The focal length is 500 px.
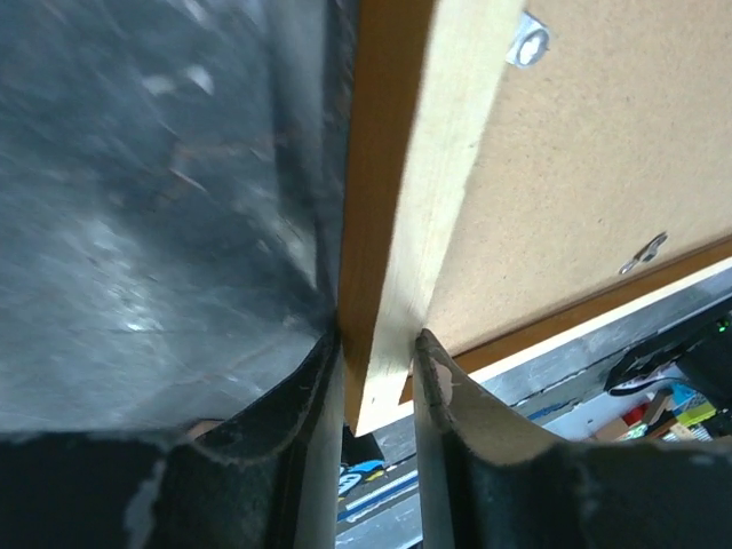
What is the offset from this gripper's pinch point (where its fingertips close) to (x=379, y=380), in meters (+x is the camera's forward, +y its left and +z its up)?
(-0.006, 0.000, -0.011)

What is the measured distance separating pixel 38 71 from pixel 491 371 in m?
0.184

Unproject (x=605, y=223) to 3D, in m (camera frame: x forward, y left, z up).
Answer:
(0.160, -0.079, 0.017)

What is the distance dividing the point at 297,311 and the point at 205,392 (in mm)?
39

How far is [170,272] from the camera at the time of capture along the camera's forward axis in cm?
10.2

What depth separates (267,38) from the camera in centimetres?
7.4

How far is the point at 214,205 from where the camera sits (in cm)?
9.3

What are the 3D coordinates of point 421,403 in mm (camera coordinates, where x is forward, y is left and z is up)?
(118, -13, -31)

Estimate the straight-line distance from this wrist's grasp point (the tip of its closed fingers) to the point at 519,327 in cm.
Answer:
7.8

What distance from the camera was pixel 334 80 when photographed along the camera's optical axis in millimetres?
84

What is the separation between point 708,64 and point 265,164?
0.364 feet

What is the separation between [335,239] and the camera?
0.386 feet

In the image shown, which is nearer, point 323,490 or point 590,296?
point 323,490

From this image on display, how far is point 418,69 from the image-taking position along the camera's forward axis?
7.1cm

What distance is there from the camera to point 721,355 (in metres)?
0.415

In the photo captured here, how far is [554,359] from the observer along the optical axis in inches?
11.89

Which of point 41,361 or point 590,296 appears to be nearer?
point 41,361

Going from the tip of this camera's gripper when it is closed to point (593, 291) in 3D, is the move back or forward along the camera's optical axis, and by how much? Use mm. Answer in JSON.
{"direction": "forward", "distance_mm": 57}

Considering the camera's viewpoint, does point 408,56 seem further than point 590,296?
No

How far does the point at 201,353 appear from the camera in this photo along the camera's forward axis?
12.9cm

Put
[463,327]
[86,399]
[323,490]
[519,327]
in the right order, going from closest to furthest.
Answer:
[323,490], [86,399], [463,327], [519,327]

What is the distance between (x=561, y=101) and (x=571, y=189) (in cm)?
3.6

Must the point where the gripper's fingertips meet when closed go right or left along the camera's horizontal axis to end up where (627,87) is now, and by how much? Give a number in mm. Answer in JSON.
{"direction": "right", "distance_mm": 55}

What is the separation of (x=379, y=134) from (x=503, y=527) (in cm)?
6.3

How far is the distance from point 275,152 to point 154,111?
22 mm

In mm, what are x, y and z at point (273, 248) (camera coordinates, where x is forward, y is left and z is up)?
(110, 20, 6)

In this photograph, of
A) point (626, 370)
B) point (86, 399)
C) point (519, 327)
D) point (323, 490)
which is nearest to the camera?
point (323, 490)
